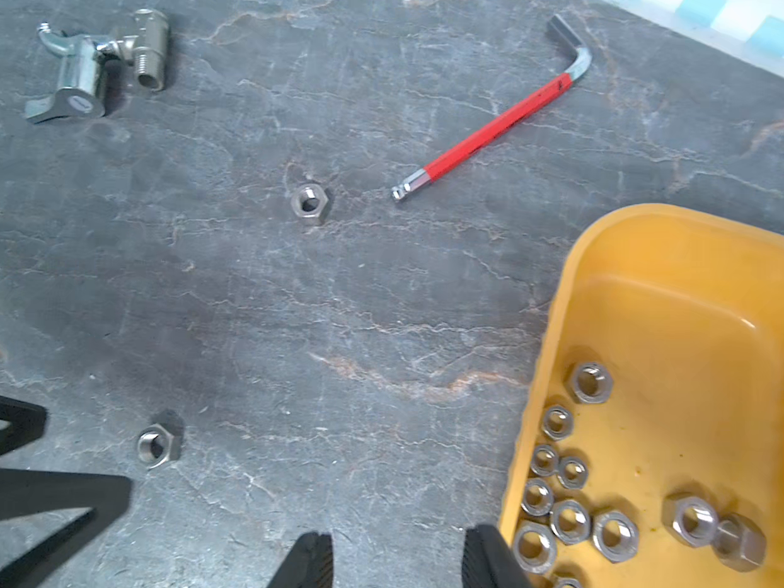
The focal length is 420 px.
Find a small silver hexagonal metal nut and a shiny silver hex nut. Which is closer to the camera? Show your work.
Small silver hexagonal metal nut: pixel (309, 200), depth: about 30.2 cm
Shiny silver hex nut: pixel (742, 544), depth: about 22.1 cm
Depths: 22.1 < 30.2
Answer: shiny silver hex nut
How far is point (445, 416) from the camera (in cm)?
26.6
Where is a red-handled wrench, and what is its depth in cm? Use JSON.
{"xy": [561, 29], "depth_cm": 32.1}
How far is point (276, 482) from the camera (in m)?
0.260
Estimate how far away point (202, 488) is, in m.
0.262
